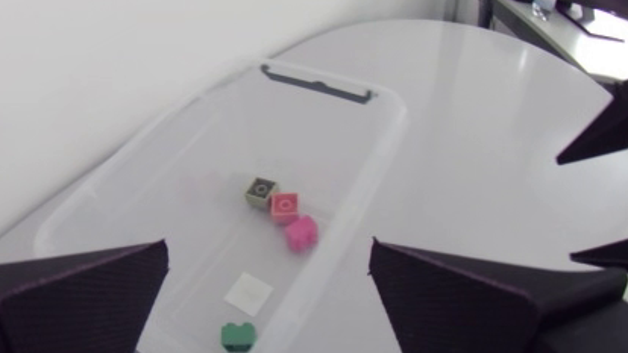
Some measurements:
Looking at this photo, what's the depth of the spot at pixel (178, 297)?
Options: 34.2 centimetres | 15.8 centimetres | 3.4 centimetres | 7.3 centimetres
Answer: 34.2 centimetres
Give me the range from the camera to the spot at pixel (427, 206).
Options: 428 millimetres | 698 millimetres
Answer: 428 millimetres
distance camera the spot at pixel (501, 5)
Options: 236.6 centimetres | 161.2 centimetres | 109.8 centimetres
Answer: 109.8 centimetres
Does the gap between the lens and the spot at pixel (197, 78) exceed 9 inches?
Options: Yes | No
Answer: Yes
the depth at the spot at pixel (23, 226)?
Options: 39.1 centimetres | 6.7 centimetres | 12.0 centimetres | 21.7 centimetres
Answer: 39.1 centimetres
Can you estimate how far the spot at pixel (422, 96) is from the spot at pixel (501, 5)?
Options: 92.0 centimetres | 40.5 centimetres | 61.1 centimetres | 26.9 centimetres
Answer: 92.0 centimetres
